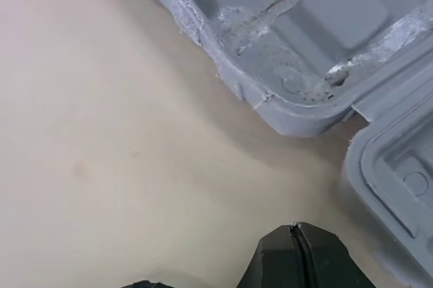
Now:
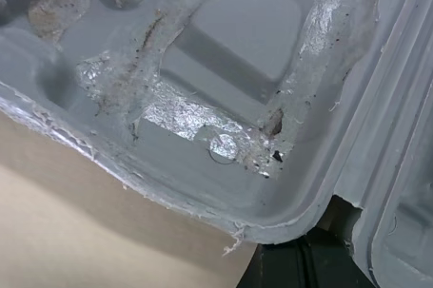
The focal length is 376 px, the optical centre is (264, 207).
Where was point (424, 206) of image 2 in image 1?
moved
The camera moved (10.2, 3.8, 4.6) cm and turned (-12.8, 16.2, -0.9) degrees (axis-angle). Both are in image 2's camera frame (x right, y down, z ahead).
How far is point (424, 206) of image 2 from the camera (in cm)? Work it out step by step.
Same point in image 1: it moved, so can't triangulate
Estimated depth ≈ 11.7 cm
